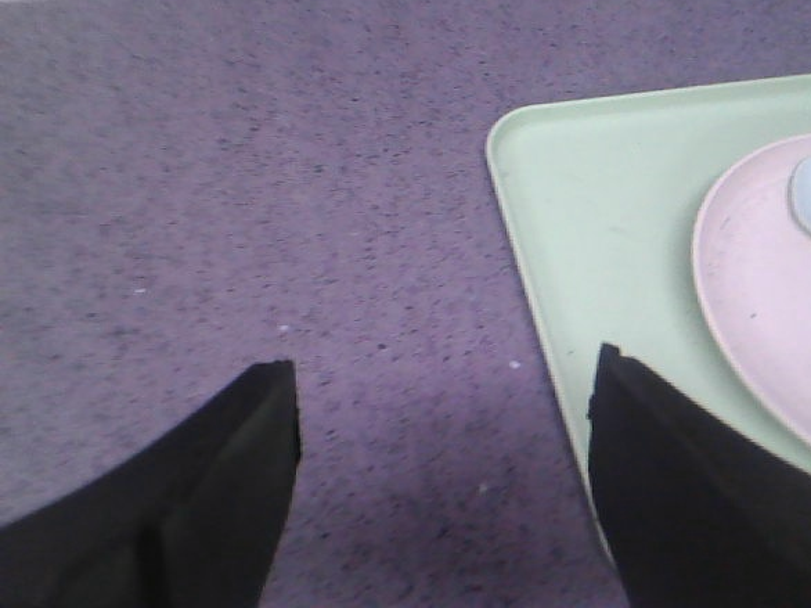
Are the gripper fingertips closer than 20 cm to the plate seen at (x=772, y=297)?

Nope.

Camera view: the light-green tray seen at (x=604, y=179) left or right of the gripper? Use a full sentence.

To bring the tool in line with the light-green tray seen at (x=604, y=179), nudge it right.

How far should I advance the hand so its fingertips are level with the light-green tray seen at (x=604, y=179) in centimetres? Use a full sentence.

Along where the gripper points, the separation between its tips and the light-green tray seen at (x=604, y=179) is 27 cm.

